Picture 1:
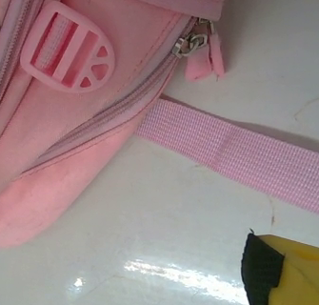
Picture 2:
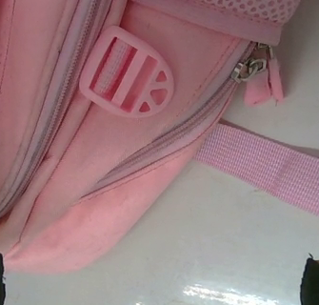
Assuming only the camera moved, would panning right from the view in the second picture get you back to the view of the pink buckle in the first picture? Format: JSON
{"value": "yes"}

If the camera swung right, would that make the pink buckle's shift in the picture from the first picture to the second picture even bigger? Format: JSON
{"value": "no"}

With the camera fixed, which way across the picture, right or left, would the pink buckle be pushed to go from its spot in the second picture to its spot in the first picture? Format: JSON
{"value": "left"}

